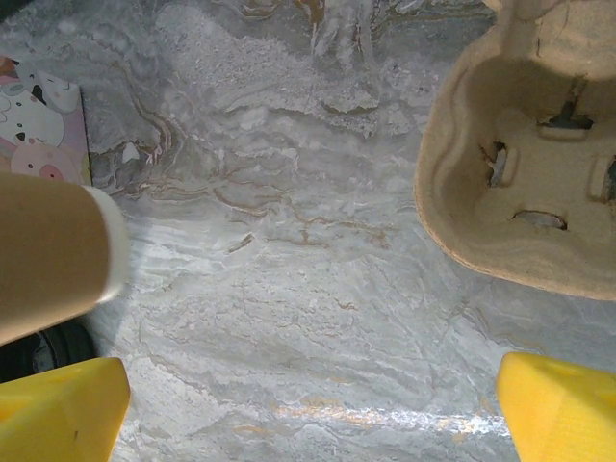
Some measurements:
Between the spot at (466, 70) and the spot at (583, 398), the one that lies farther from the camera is the spot at (466, 70).
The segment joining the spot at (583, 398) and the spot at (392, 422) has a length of 172 millimeters.
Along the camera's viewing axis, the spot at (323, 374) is 240 millimeters out.
